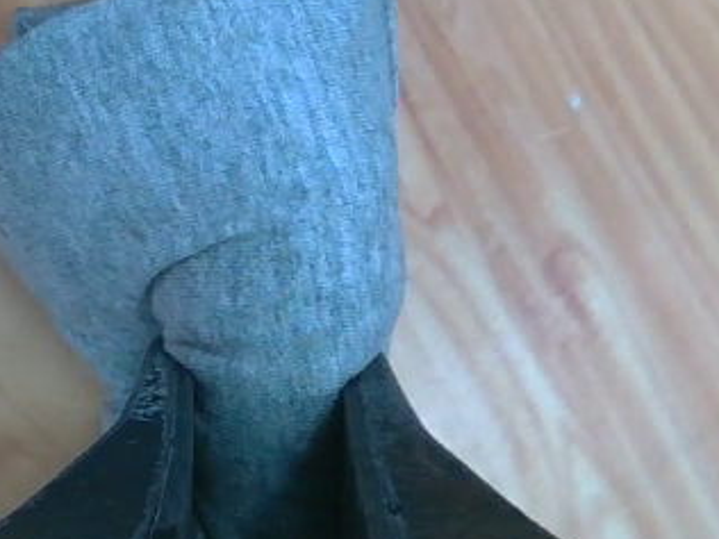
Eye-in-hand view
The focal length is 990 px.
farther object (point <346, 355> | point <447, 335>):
Point <447, 335>.
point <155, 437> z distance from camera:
0.104 meters.
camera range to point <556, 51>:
0.184 meters.
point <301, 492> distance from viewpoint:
0.126 meters.
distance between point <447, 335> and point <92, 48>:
0.088 meters.
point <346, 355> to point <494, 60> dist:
0.079 meters.
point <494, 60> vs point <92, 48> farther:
Point <494, 60>.
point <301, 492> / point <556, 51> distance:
0.100 meters.
